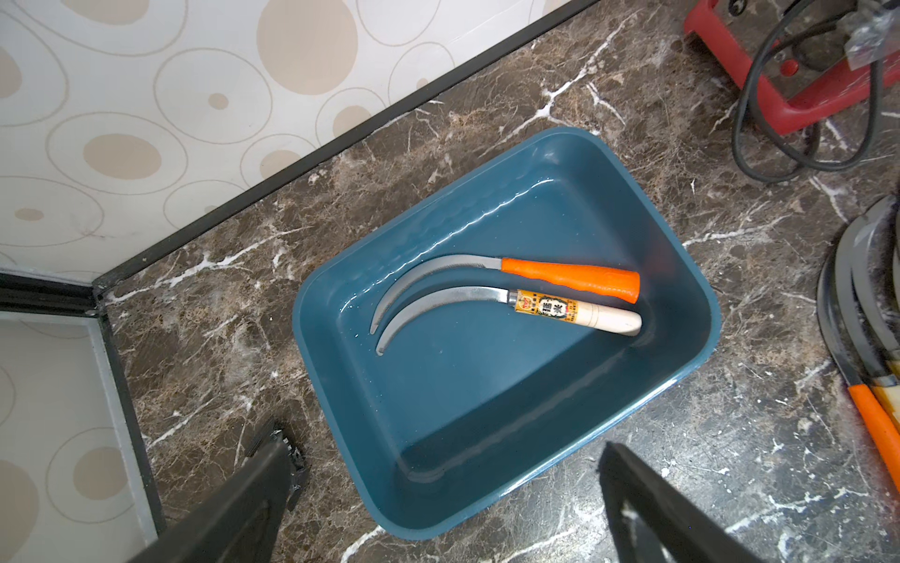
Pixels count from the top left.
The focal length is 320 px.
Does the wooden grip @ 611,319 lie on the left-hand or right-hand side of the gripper?
[A] left
[B] right
Answer: B
For alignment with the orange handle @ 601,280, would you move the gripper left or right?
[A] left
[B] right
Answer: B
how far do the fingers have to go forward to get to the orange handle @ 601,280
[A] 89.5 cm
[B] 174.3 cm
[C] 23.6 cm
[D] 45.9 cm
Answer: C
How far forward is the wooden grip @ 611,319, measured from the fingertips along where the gripper points?
[A] 20.8 cm
[B] 36.7 cm
Answer: A
